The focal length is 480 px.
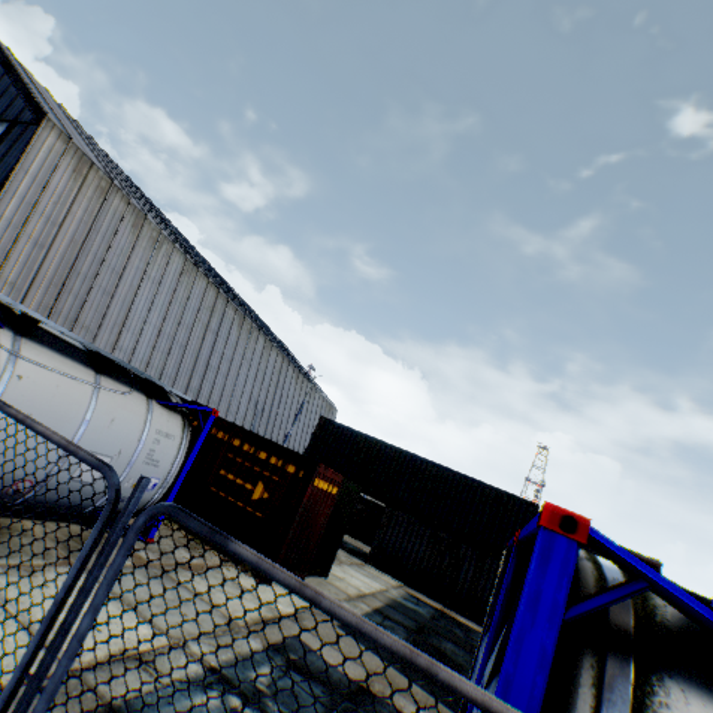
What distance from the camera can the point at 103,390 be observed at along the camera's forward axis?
790cm

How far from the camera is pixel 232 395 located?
3637cm

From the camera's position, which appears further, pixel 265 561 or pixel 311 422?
pixel 311 422

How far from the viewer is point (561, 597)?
269 cm

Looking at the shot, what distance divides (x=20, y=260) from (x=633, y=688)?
74.9 feet

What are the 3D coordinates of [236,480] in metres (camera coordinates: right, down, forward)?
(-3.20, 3.21, 12.74)

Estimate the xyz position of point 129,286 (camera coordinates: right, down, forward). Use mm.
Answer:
(-12395, -3842, 24678)

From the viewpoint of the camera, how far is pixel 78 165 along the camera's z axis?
810 inches

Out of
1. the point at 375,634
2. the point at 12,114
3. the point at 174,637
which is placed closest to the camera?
the point at 375,634

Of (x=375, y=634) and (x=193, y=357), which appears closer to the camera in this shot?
(x=375, y=634)

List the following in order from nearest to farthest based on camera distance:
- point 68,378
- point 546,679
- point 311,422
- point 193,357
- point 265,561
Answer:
1. point 265,561
2. point 546,679
3. point 68,378
4. point 193,357
5. point 311,422

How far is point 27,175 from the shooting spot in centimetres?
1827

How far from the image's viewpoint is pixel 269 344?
41802 millimetres

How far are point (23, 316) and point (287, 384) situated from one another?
4002 cm

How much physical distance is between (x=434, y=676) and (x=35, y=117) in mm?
25652

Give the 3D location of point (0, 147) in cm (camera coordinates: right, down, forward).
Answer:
(-1602, -939, 1926)

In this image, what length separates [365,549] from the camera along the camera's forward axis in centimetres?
3328

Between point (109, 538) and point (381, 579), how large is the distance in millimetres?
22171

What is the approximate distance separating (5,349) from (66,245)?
17595 mm

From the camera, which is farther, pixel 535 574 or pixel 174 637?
pixel 174 637

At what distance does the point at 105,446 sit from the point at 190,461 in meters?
2.61

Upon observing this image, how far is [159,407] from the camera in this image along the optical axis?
9.46 meters

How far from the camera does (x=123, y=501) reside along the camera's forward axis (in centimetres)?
918
